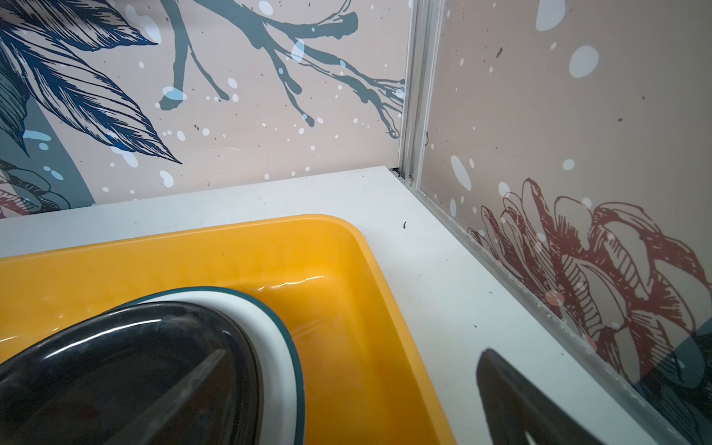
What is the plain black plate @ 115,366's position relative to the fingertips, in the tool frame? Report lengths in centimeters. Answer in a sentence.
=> I'd say 14.9 centimetres to the left, 5.7 centimetres down and 3.7 centimetres forward.
